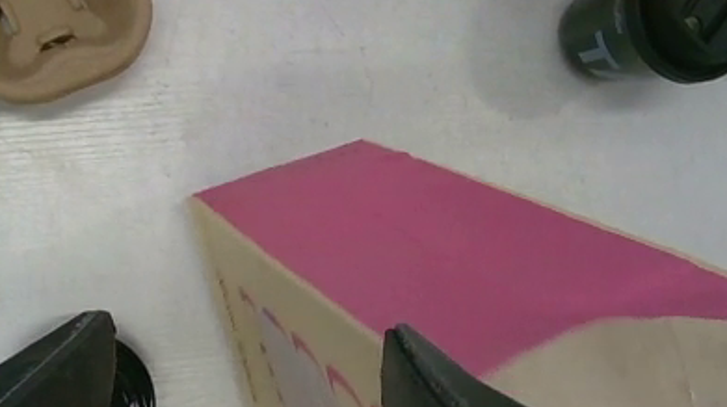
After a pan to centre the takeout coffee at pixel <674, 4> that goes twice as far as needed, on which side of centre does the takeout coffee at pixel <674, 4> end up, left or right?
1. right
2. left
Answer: 2
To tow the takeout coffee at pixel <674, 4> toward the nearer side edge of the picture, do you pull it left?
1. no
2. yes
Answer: 1
